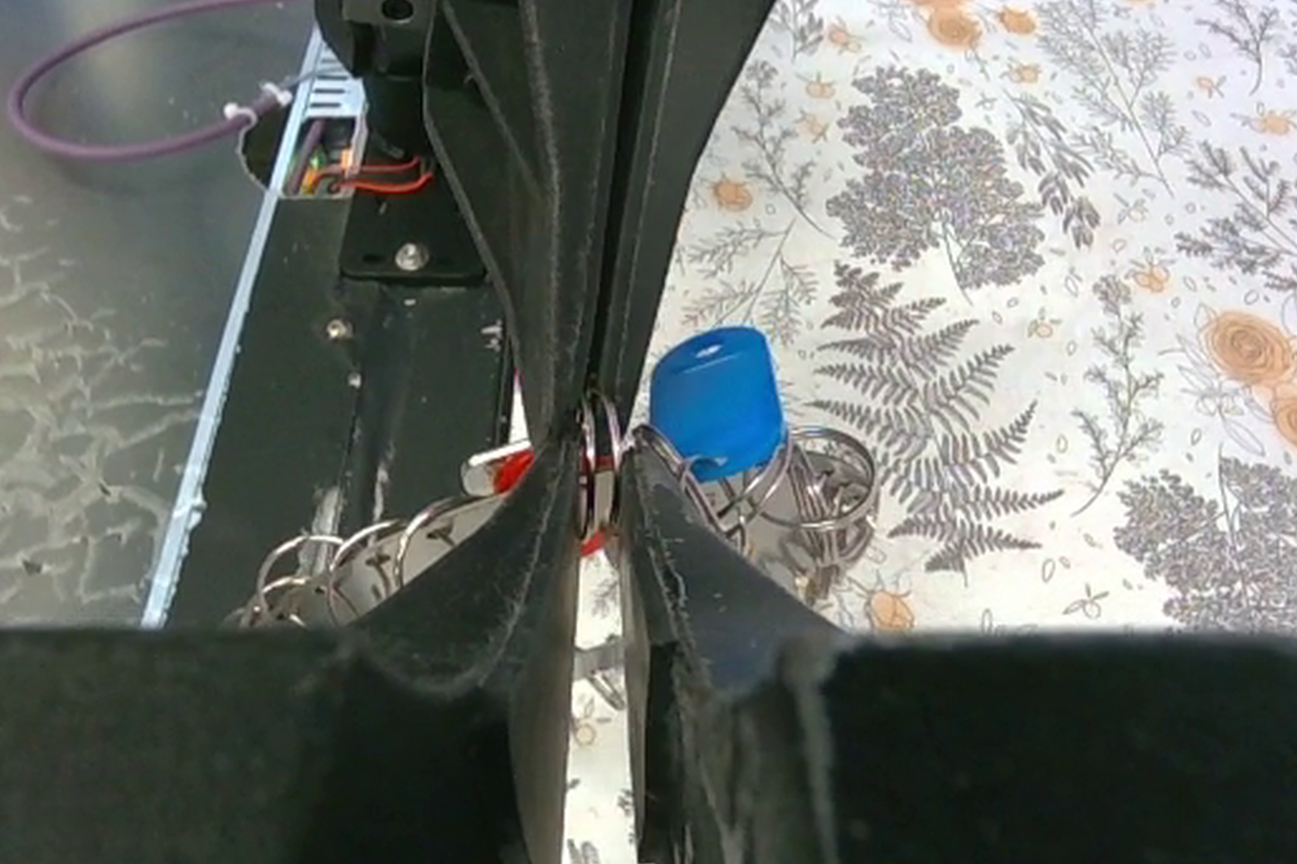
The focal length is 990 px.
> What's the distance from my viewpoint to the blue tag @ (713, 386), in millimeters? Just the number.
156
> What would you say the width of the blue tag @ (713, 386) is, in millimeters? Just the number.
20
